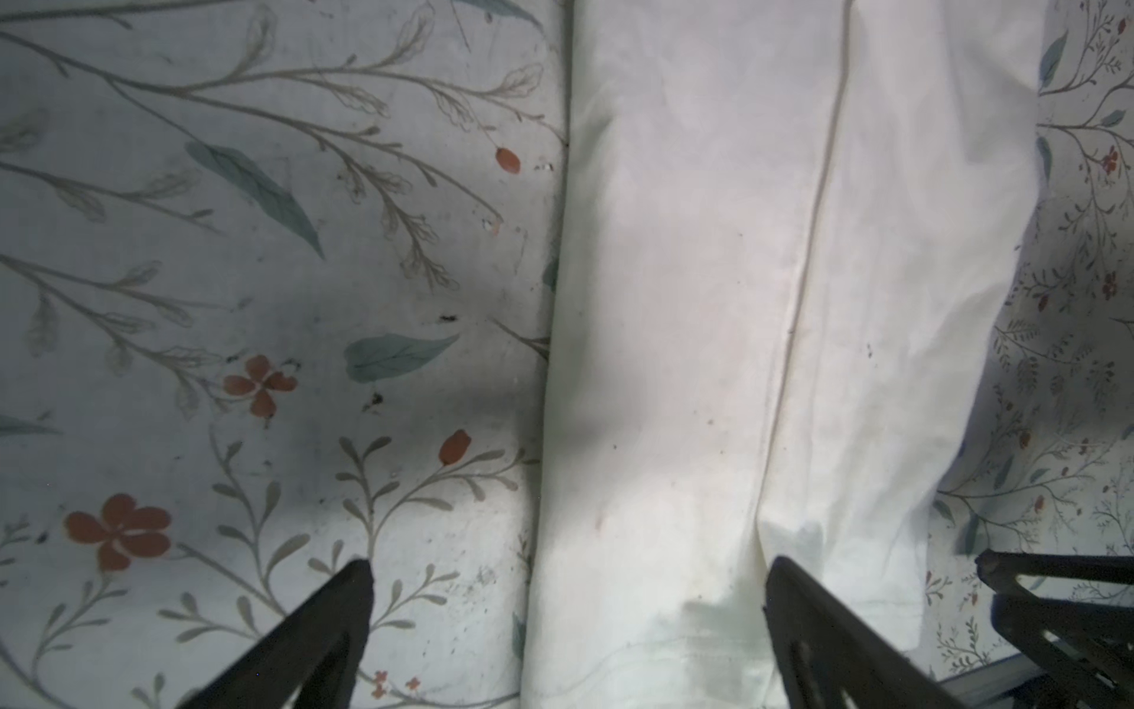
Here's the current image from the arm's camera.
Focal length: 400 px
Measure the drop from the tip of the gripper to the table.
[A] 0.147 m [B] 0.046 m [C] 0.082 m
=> [B]
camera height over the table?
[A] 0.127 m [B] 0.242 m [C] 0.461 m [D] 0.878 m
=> [A]
